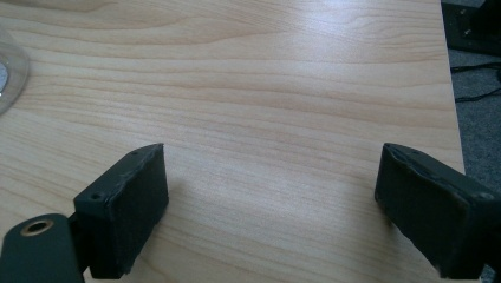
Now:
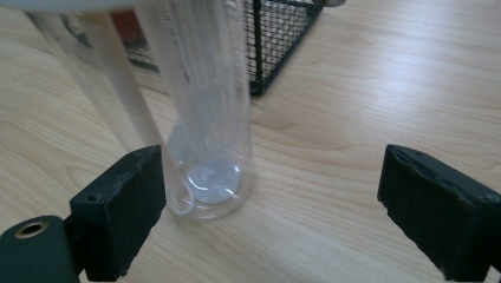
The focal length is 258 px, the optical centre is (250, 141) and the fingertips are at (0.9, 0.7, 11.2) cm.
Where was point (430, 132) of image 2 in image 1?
out of view
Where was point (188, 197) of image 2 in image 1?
out of view
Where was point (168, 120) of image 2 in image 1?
out of view
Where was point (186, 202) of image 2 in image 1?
out of view
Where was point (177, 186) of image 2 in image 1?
out of view
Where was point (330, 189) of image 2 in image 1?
[141, 74]
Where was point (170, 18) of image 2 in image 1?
out of view
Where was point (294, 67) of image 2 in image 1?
out of view
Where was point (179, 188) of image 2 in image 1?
out of view
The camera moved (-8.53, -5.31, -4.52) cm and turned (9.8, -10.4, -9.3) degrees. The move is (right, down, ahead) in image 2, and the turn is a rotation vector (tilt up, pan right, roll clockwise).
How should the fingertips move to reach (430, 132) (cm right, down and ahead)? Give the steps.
In image 1: out of view, so can't triangulate
Estimated depth ≈ 21.6 cm
Right of the camera ≈ 15.3 cm
Down from the camera ≈ -0.7 cm
From the fingertips = (right, down, depth) − fingertips = (15.3, -0.7, 21.6) − (0.9, 0.7, 11.2) = (14.4, -1.4, 10.4) cm
Between the fingers? no
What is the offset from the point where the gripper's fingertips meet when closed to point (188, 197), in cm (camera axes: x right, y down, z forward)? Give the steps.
In image 1: out of view, so can't triangulate
Estimated depth ≈ 18.5 cm
Right of the camera = (x − centre x) × depth / focal length = (188 − 250) × 18.5 / 258 = -4.4 cm
Down from the camera = (y − centre y) × depth / focal length = (197 − 141) × 18.5 / 258 = 4.0 cm
From the fingertips = (right, down, depth) − fingertips = (-4.4, 4.0, 18.5) − (0.9, 0.7, 11.2) = (-5.3, 3.3, 7.3) cm
Between the fingers? no
